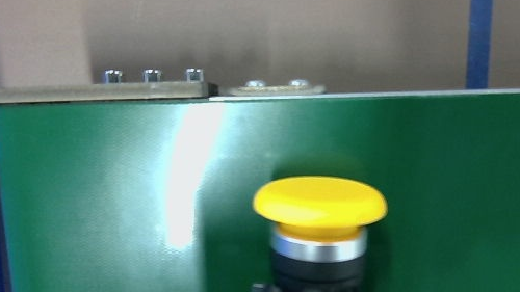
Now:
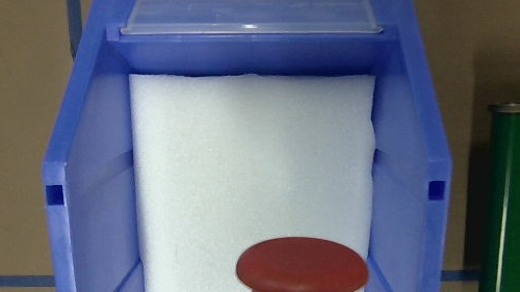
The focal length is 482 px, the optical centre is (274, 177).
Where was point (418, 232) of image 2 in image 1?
out of view
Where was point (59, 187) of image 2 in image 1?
out of view
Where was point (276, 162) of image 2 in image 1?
out of view
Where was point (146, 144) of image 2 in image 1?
out of view
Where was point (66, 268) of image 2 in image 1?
out of view
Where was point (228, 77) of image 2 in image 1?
out of view
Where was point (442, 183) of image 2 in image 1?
out of view
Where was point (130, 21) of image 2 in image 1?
out of view
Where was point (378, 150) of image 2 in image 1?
out of view
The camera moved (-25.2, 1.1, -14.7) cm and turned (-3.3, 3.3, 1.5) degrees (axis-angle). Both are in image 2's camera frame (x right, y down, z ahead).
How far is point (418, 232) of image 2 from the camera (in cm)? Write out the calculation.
Match in image 1: out of view, so can't triangulate
Estimated depth ~ 25.2 cm
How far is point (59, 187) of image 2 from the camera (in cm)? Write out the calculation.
Match in image 1: out of view, so can't triangulate
Estimated depth ~ 24.2 cm
